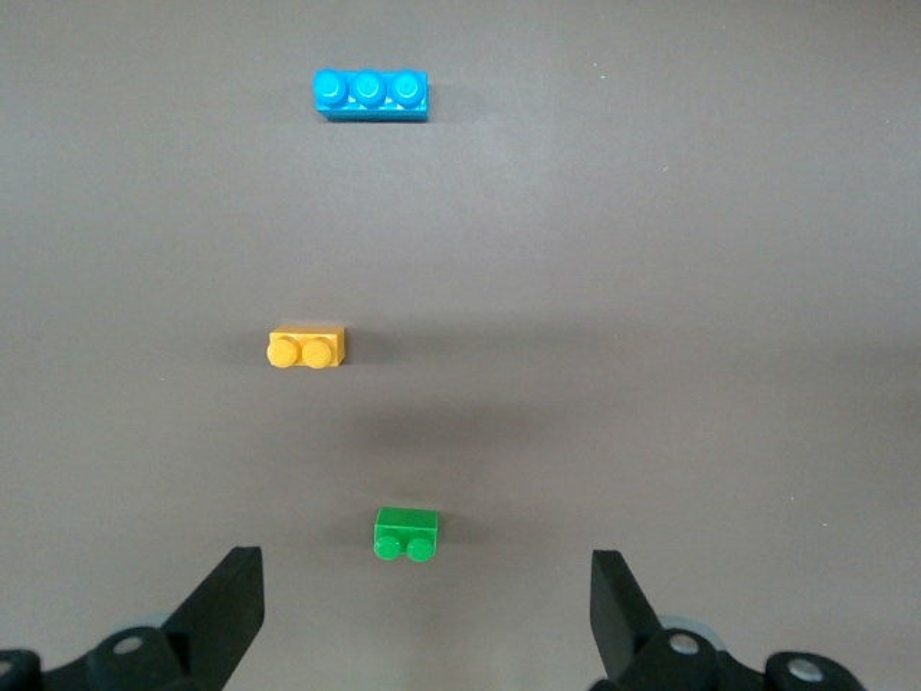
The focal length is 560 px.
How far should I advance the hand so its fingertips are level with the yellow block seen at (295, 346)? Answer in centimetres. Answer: That'd be 34.1 centimetres.
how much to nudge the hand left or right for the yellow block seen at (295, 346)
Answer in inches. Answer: Probably 5.6 inches left.
